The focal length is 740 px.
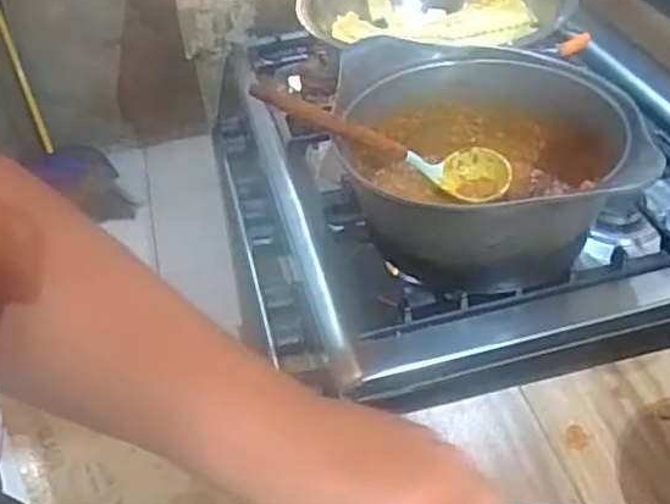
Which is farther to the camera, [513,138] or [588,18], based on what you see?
[588,18]

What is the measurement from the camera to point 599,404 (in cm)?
60.0

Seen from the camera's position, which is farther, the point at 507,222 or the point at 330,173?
the point at 330,173

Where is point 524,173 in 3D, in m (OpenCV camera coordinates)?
(0.223, -0.092, 0.873)

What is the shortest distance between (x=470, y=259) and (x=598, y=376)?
15.8cm

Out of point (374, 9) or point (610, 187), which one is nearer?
point (610, 187)

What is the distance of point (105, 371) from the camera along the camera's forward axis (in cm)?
38.3

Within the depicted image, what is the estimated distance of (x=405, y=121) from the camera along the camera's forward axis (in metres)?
0.880

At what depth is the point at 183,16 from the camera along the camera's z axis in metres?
1.270

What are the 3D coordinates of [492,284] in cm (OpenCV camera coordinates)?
(15.5, 3.2, 73.1)

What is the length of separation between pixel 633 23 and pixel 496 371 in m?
0.637

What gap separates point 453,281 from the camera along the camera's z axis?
752 mm

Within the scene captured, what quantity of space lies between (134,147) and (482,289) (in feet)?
6.704

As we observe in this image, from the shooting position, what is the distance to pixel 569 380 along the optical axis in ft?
2.031

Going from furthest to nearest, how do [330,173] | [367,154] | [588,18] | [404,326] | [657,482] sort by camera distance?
[588,18], [330,173], [367,154], [404,326], [657,482]

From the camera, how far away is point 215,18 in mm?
1283

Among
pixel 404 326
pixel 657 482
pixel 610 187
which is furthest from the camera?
pixel 404 326

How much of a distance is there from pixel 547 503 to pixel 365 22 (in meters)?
0.829

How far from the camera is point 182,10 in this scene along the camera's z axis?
50.46 inches

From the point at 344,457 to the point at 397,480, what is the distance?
28 mm

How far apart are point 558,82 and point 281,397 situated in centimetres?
59.0

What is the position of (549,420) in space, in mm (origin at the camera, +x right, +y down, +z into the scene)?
(171, 134, 590)

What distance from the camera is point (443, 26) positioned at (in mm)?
1158
